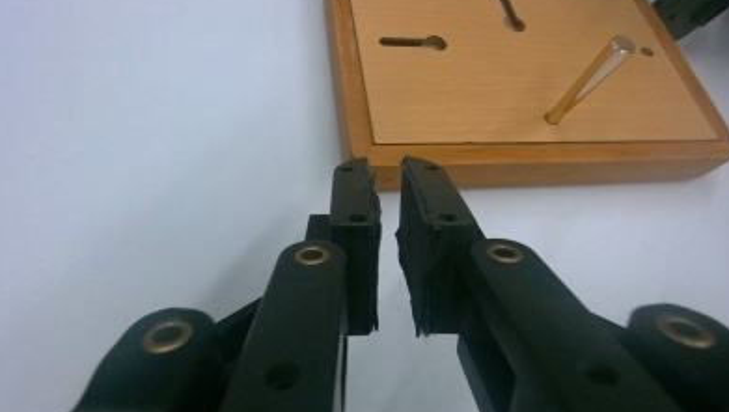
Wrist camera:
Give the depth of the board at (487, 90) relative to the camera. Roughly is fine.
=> I'd say 17 cm.
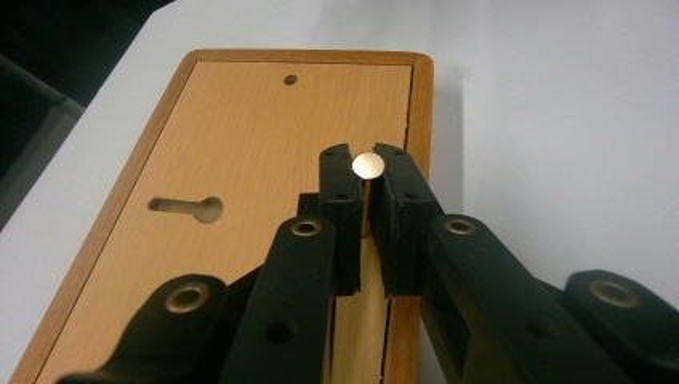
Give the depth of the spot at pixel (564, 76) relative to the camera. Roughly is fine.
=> I'd say 14 cm.
